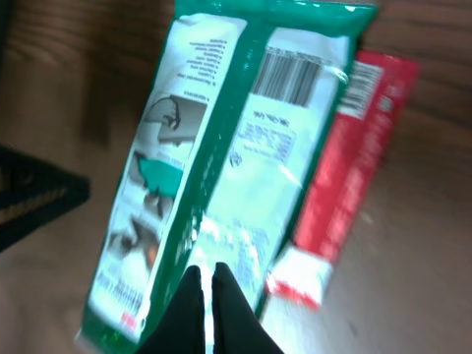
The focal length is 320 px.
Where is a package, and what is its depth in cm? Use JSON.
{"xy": [383, 74], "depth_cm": 18.2}
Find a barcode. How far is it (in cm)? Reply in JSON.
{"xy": [289, 68], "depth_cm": 19.5}
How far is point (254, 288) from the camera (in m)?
0.200
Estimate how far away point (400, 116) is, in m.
0.179
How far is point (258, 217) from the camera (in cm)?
19.7
